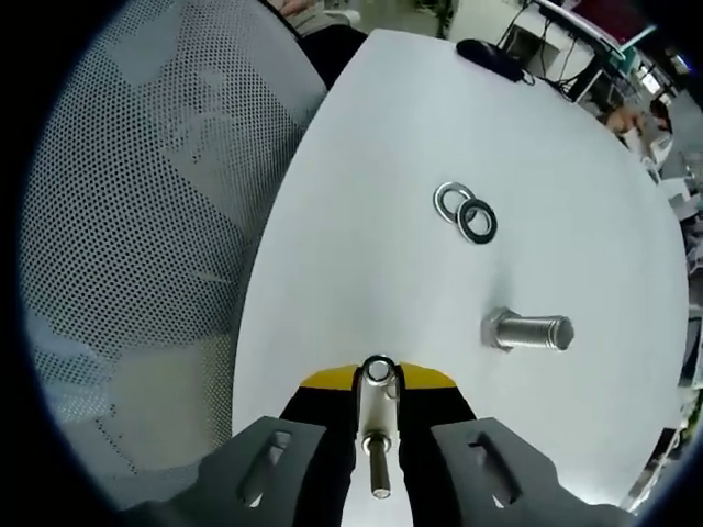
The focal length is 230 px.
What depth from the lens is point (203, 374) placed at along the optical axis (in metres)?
0.149

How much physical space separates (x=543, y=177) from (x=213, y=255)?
32.5 cm

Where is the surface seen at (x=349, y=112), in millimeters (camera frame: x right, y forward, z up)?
(-16, 193, 149)

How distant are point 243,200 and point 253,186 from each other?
0.053 ft

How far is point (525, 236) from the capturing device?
16.7 cm

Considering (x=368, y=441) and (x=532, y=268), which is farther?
(x=532, y=268)

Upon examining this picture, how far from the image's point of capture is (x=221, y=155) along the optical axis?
14.3 centimetres

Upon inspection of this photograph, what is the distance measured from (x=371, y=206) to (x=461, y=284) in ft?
0.288

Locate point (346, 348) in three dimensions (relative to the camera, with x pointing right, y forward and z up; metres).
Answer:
(-0.013, 0.148, -0.057)

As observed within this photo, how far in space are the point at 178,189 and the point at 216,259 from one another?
0.218 ft

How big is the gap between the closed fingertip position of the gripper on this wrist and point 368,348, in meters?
0.023

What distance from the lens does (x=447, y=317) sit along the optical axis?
153mm

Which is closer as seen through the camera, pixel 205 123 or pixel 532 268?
pixel 205 123

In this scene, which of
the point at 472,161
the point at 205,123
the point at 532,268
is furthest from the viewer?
the point at 472,161

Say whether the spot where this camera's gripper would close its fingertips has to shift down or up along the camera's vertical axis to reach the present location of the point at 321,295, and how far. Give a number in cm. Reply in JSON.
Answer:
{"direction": "up", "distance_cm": 3.4}

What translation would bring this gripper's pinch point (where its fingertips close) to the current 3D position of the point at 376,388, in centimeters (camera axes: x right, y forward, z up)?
(-0.4, 1.5, -2.9)

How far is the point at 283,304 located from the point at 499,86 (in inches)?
15.16

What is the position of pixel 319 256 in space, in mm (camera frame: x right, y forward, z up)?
(-33, 162, 6)

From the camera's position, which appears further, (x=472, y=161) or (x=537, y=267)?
(x=472, y=161)

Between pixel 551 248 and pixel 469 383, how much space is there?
0.143m

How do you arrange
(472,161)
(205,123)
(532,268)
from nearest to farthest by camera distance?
(205,123) → (532,268) → (472,161)

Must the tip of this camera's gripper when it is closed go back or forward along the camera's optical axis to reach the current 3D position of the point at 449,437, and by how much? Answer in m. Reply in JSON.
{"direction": "back", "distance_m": 0.078}

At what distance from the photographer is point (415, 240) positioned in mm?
165

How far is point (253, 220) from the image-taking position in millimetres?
187

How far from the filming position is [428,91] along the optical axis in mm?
204

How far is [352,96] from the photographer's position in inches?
7.85

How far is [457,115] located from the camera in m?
0.196
